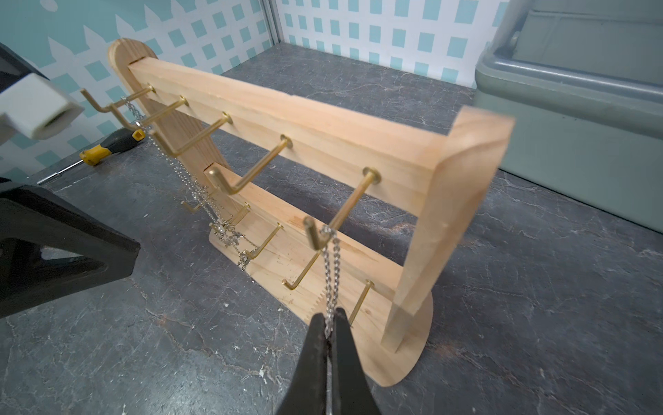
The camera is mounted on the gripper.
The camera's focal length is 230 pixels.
Q1. Homework: in the wrist camera image, how far above or below the gripper axis is the gold hook @ x=335, y=223 (millimeters)? Reply in plain English.
A1. Shift 52 millimeters up to line up.

Q2. how much do we shift the wrist sideways to center the fingers on the gold hook @ x=335, y=223
(in millimeters) Reply in plain English.
A2. My estimate is 2 millimeters right.

